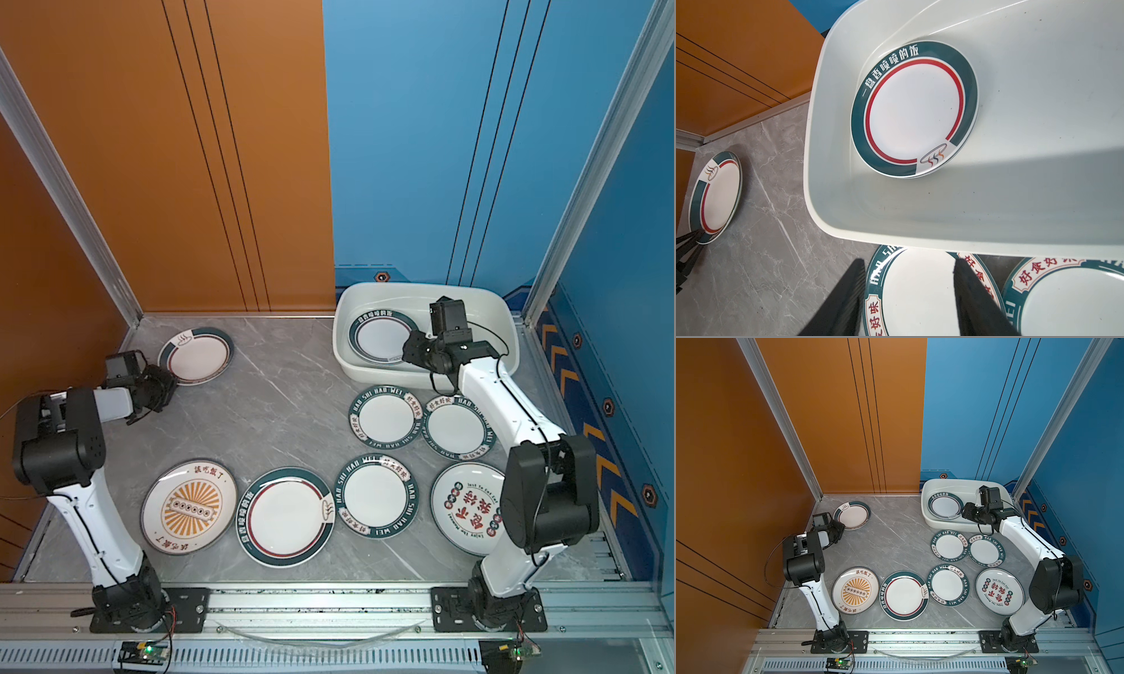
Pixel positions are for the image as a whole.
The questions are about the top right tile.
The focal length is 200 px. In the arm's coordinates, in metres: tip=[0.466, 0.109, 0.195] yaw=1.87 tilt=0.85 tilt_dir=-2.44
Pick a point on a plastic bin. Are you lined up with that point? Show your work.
Plastic bin: at (829, 199)
Spot straight below the gripper: (948, 246)
Error right in the picture ≈ -0.166 m
Error up in the picture ≈ 0.047 m
Picture right, in the arm's axes = (cos(yaw), sin(yaw)) = (cos(1.87), sin(1.87)) = (-0.295, 0.956)
Picture up, in the arm's axes = (-sin(yaw), cos(yaw)) = (-0.956, -0.295)
Move = error right · picture right + error up · picture up = -0.166 · (-0.295, 0.956) + 0.047 · (-0.956, -0.295) = (0.004, -0.173) m
Goal = tip + move = (0.466, 0.109) + (0.004, -0.173) = (0.470, -0.064) m
Length of the move = √(0.004² + (-0.173)²) = 0.173 m
Lined up (within 0.02 m)? 0.173 ≥ 0.02, so no
